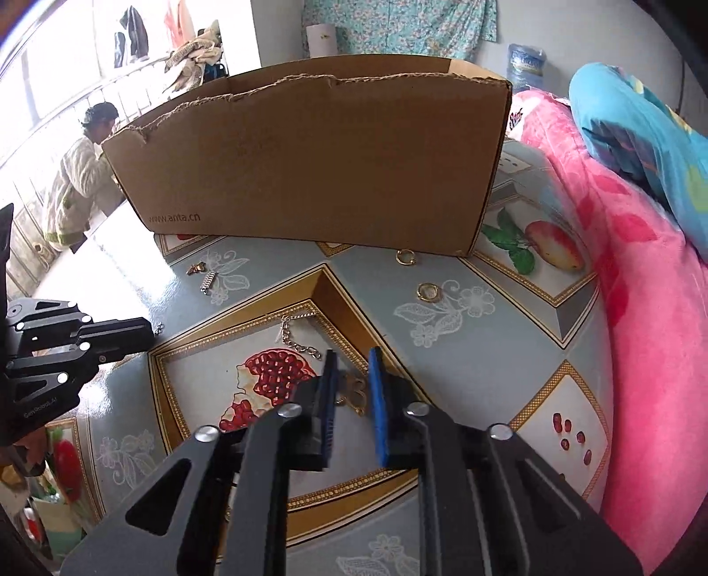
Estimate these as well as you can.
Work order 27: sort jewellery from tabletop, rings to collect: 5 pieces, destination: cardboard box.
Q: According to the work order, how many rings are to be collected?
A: The work order says 5 pieces are to be collected.
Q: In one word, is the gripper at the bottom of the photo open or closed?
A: Open
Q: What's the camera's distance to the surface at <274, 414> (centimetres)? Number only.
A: 7.3
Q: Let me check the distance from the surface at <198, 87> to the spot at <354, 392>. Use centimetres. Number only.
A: 36.8
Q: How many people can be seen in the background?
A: One person
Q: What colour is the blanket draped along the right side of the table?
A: The blanket is pink.
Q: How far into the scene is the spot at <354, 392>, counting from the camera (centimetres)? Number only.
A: 11.9
